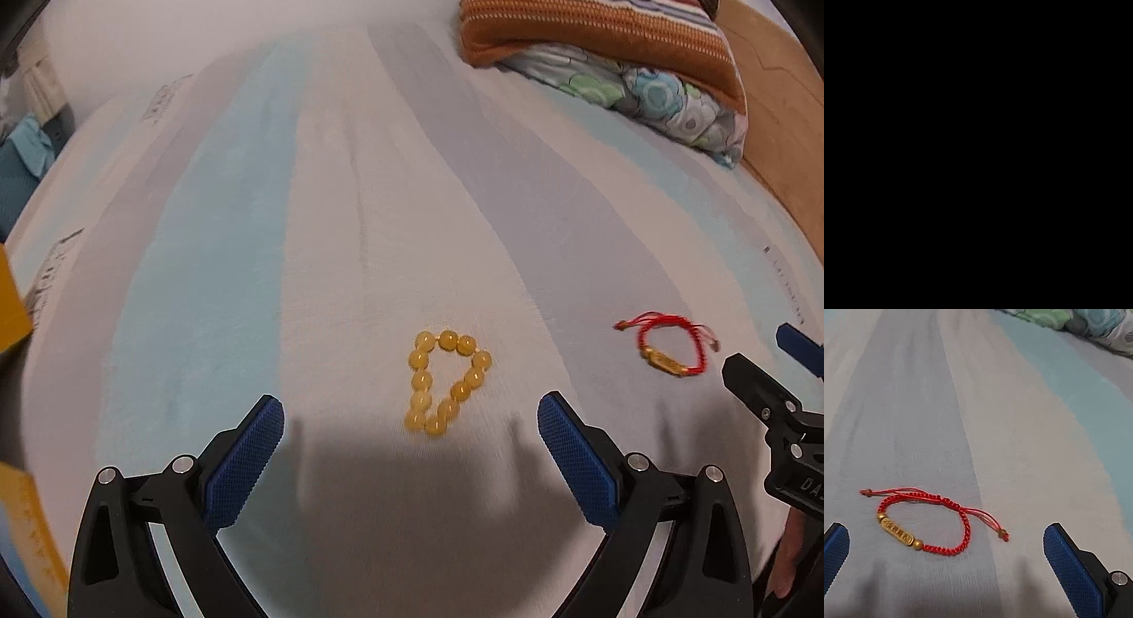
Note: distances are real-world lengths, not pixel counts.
**Question:** Between pixel (942,570) and pixel (1039,467), what's the distance? Round it.
**Answer:** 13cm

**Question:** Between pixel (1039,615) and pixel (1048,460), what's the distance? Round it.
**Answer:** 15cm

**Question:** Between pixel (1057,510) and pixel (1054,325), what's the distance? Round it.
**Answer:** 54cm

